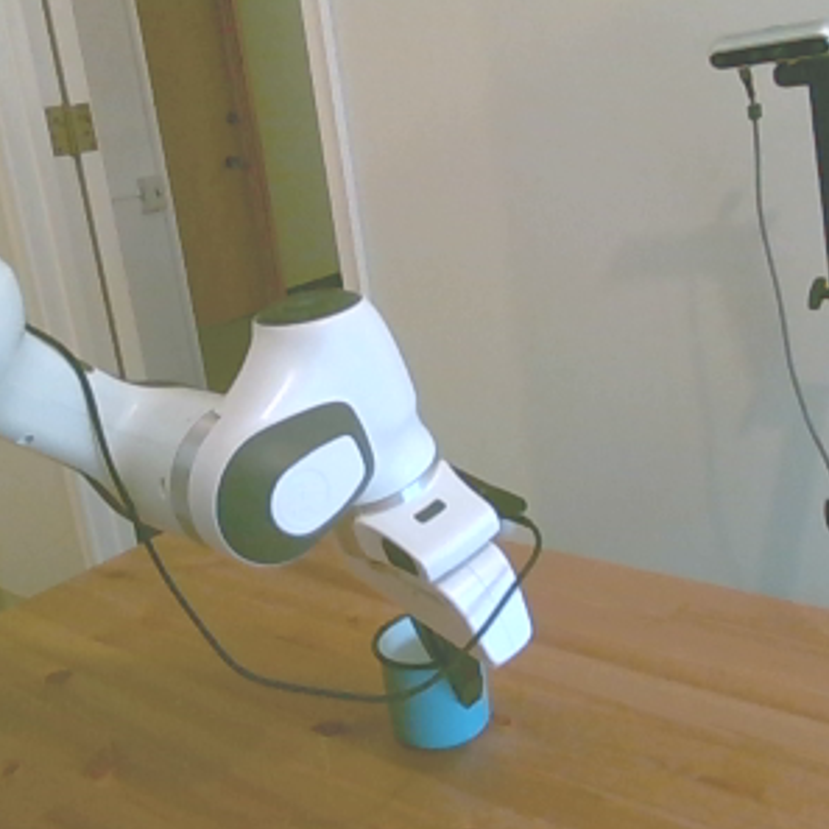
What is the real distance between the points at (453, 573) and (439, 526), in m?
0.031
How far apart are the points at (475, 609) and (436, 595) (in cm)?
5.2
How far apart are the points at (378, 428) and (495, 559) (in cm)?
11.3
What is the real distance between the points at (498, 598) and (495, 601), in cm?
0.3
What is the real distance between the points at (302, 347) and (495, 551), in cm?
18.2
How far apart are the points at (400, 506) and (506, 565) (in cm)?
7.7
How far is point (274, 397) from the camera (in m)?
0.650
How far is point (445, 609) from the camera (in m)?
0.736
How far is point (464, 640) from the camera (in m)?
0.735
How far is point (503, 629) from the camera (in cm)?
70.5
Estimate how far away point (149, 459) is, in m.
0.679
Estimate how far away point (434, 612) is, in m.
0.757
